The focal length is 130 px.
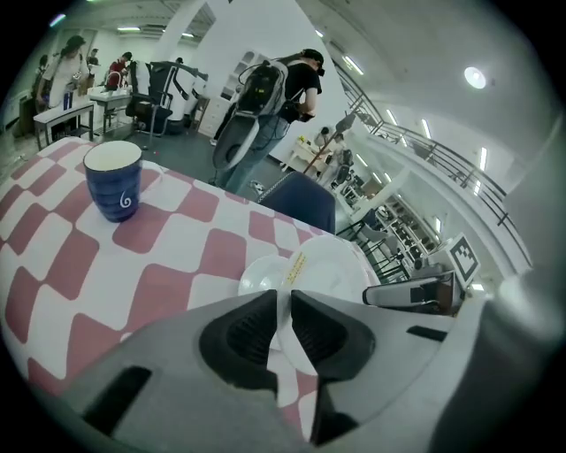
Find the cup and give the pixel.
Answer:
(112,182)

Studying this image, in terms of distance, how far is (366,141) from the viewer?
4261 millimetres

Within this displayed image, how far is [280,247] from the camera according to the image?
28.6 centimetres

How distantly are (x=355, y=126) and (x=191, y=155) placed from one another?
529.4cm

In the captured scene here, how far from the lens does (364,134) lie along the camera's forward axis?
13.483 feet

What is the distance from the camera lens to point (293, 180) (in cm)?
50.3

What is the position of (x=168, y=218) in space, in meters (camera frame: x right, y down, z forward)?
(-0.180, -0.011, 0.173)

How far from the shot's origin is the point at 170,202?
19.0cm

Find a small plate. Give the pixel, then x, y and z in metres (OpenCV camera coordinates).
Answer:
[257, 278], at (-0.039, 0.082, 0.198)

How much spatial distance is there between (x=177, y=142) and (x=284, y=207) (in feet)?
7.051

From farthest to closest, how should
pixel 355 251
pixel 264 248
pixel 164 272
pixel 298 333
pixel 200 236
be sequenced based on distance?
pixel 355 251, pixel 264 248, pixel 200 236, pixel 164 272, pixel 298 333

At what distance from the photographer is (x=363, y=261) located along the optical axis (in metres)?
0.517

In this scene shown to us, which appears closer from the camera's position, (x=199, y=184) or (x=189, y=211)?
(x=189, y=211)

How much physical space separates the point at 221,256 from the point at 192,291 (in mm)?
68

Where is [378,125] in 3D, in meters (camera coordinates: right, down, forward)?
(3.909, -4.150, 4.034)

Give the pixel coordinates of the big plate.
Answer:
(335, 269)

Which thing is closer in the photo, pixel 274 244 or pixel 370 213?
pixel 274 244

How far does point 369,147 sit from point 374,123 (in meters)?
1.227

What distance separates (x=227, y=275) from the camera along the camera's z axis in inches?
7.12

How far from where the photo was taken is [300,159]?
3.115 meters
